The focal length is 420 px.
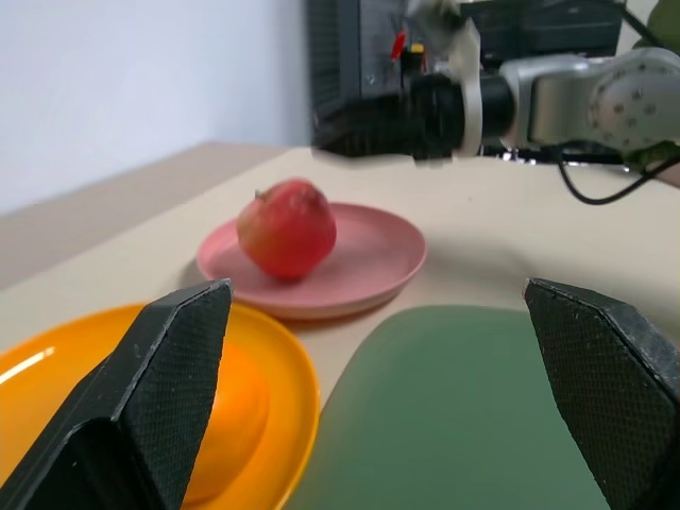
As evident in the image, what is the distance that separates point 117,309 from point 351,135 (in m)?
0.195

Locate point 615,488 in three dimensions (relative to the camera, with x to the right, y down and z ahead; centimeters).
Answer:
(4.6, 3.8, 6.9)

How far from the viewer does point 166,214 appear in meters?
0.503

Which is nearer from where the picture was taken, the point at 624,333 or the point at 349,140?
the point at 624,333

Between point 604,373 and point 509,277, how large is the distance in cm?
29.1

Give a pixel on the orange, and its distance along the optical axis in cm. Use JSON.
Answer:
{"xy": [236, 424], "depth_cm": 18.3}

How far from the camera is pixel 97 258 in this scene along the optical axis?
0.400 metres

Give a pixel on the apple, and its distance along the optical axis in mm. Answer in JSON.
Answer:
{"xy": [287, 228], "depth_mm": 301}

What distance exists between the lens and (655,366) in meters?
0.062

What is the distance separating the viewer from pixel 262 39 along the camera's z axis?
931 millimetres

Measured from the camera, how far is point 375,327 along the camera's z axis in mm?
292

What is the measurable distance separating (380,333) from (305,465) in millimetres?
122

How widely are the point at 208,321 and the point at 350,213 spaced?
36.0 centimetres

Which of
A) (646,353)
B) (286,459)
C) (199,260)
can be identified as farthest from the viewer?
(199,260)

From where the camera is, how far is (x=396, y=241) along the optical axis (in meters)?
0.390

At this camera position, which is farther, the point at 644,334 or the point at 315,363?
the point at 315,363

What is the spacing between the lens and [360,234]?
1.376 ft

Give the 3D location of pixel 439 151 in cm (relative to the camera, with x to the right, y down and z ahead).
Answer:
(6.8, -7.3, 28.8)

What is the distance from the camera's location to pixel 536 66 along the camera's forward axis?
0.915 feet
